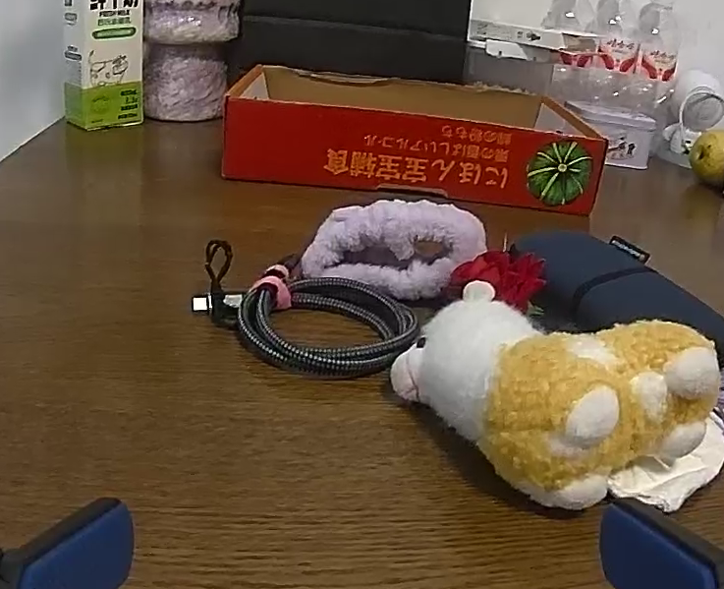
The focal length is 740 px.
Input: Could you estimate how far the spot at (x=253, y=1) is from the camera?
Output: 76.3 centimeters
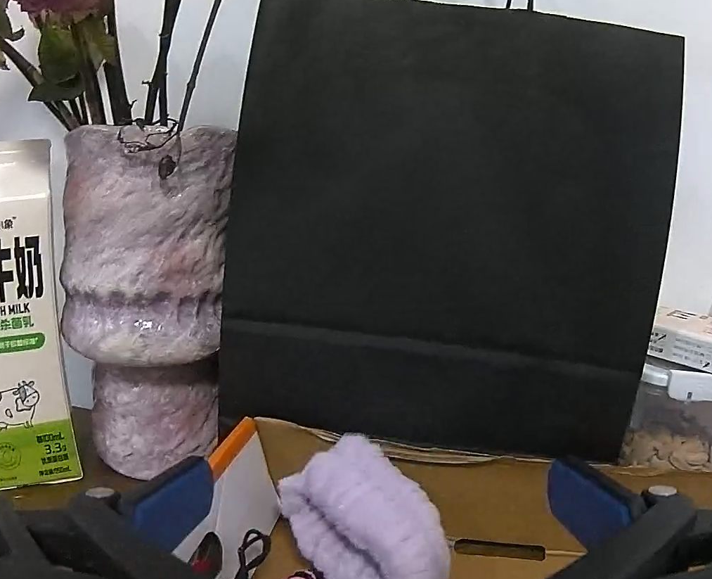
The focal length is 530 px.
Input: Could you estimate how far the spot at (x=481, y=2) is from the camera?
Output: 35.1 centimeters
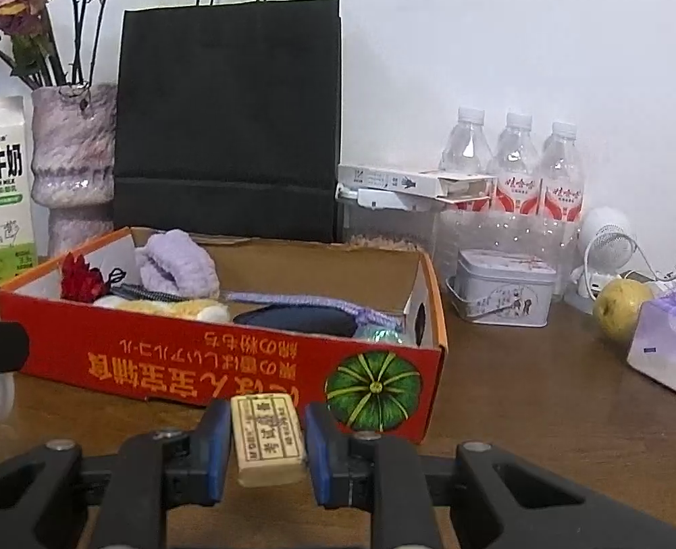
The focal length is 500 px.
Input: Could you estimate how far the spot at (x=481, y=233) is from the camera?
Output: 57.9 centimeters
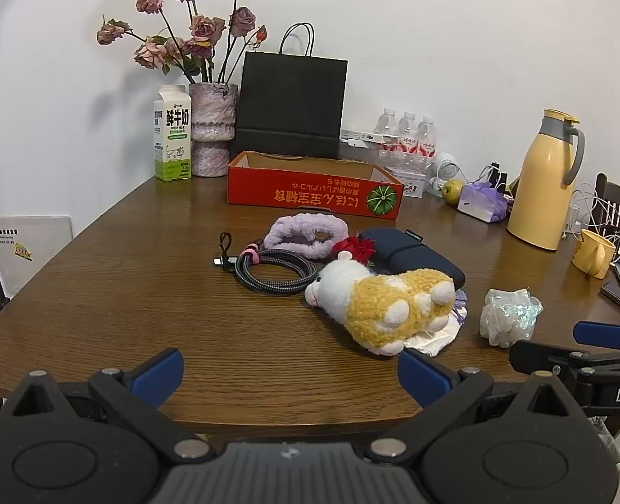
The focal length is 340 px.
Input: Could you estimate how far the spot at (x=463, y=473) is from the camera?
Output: 4.7 centimeters
